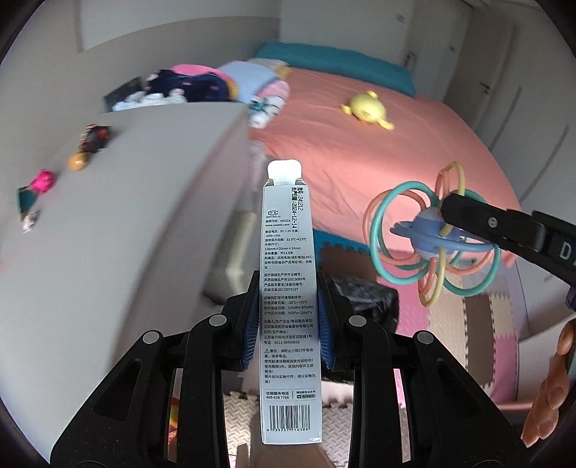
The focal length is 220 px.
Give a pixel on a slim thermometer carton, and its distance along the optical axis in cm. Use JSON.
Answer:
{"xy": [288, 306], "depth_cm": 10.0}

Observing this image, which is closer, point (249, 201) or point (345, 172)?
point (249, 201)

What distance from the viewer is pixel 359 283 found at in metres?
0.73

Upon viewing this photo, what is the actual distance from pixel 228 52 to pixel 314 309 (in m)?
1.52

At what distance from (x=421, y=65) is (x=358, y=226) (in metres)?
3.38

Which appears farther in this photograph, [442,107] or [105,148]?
[442,107]

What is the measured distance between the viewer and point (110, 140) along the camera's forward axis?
0.985ft

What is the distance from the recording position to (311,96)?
3.519 ft

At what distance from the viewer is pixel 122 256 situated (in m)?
0.17

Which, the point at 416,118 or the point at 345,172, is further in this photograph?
the point at 416,118

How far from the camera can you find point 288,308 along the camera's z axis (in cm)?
10.0

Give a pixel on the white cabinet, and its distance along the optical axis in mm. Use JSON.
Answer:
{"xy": [126, 223], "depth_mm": 198}

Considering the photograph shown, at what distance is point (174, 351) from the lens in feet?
0.21

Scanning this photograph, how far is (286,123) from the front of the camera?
849 mm

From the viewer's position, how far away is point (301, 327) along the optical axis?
0.10m

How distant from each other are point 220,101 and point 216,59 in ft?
2.42

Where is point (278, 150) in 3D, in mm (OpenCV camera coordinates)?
(-38, -293, 778)

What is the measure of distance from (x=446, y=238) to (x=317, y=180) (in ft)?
2.39

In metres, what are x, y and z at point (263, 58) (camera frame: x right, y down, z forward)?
(-0.188, -1.294, 1.304)
